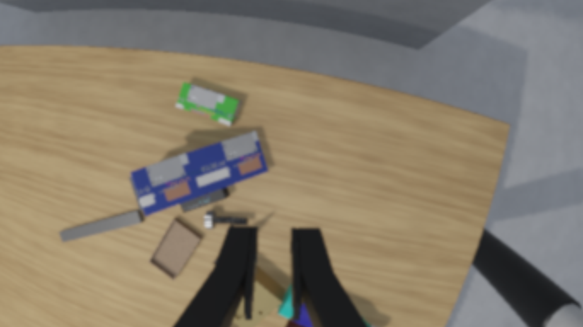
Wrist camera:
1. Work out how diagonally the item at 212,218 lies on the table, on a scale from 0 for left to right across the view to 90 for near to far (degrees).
About 0 degrees
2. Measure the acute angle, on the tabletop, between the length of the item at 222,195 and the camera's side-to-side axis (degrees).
About 20 degrees
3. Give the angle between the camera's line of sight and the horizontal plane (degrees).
About 81 degrees
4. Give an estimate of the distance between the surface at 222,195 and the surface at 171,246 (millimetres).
About 115 mm
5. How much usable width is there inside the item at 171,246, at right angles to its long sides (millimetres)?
About 42 mm
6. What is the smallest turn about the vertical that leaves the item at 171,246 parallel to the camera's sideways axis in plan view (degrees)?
About 55 degrees
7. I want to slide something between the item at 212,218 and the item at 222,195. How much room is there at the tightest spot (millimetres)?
About 7 mm
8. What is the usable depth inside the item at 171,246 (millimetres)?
About 10 mm
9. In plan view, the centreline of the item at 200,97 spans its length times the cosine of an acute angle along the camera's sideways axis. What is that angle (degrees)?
About 20 degrees
